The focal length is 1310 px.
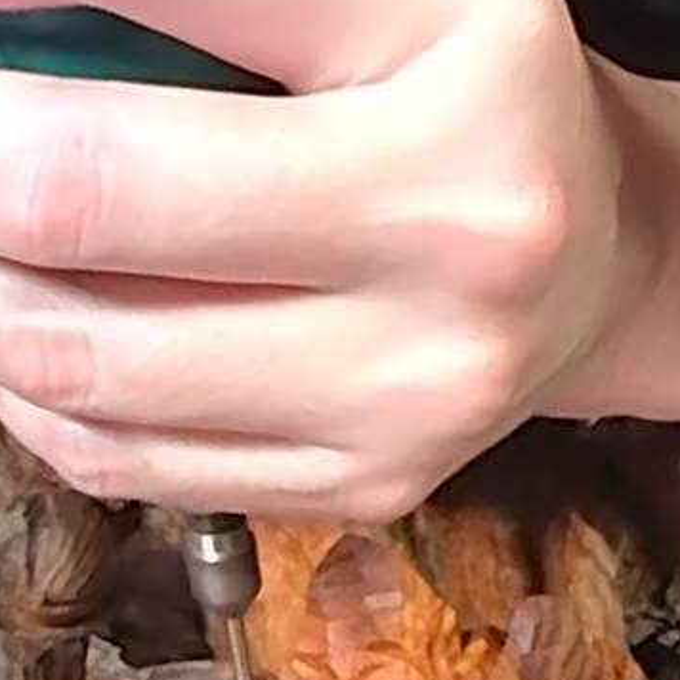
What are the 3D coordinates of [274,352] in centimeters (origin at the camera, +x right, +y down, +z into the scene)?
(-0.7, 0.1, 14.8)

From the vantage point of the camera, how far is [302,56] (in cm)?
14.0

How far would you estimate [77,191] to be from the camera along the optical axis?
0.427ft

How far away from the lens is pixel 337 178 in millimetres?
137

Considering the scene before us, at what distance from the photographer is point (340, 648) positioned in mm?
236

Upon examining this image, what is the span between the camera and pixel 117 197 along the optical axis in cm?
13.1

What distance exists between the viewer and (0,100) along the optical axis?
0.431 feet

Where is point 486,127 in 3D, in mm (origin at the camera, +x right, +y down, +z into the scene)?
(15, -22, 143)

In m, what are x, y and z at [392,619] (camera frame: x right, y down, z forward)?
(0.010, 0.051, 0.239)

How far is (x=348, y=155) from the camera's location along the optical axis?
0.451 feet

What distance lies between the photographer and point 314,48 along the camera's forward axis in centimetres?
13.9

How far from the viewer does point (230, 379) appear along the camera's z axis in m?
0.148
